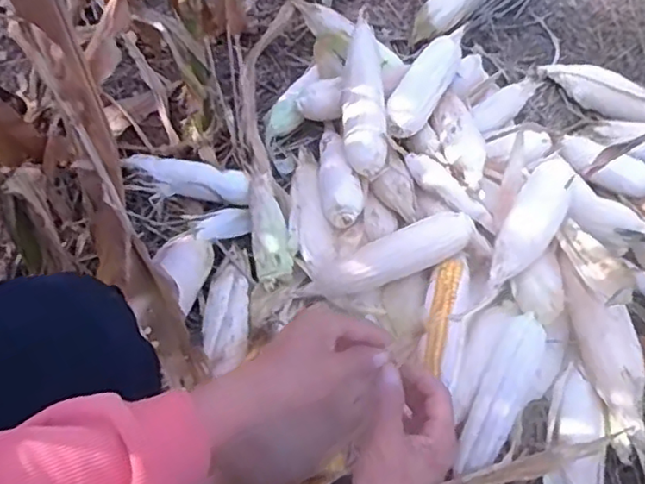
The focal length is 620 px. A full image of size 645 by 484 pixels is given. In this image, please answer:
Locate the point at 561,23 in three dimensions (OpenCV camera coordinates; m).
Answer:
(0.460, -0.420, 1.189)

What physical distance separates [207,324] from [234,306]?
47 millimetres

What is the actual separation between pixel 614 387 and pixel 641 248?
22.6cm

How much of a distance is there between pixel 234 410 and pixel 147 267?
241 mm

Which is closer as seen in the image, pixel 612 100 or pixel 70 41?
pixel 70 41

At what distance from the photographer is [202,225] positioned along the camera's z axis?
860mm

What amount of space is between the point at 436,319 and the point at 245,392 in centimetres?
40.9

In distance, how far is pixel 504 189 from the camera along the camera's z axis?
34.66 inches

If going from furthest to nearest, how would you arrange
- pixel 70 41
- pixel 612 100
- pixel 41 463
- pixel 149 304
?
pixel 612 100 → pixel 149 304 → pixel 70 41 → pixel 41 463

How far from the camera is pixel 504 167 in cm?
88.3

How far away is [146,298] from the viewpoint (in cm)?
64.0

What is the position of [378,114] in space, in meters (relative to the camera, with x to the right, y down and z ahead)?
(0.079, -0.181, 0.877)

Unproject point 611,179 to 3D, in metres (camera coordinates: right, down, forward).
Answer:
(0.451, -0.098, 0.964)

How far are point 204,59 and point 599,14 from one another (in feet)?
2.72

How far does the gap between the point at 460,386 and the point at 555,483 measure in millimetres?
163

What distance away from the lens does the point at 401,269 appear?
808 millimetres

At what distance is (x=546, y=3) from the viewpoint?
1.21m

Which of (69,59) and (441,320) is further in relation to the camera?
(441,320)

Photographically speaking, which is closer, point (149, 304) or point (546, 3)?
point (149, 304)

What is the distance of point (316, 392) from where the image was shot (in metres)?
0.44

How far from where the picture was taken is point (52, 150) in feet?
2.64

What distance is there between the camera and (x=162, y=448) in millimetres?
382

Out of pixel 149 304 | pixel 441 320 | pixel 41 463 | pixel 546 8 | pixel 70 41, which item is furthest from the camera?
pixel 546 8
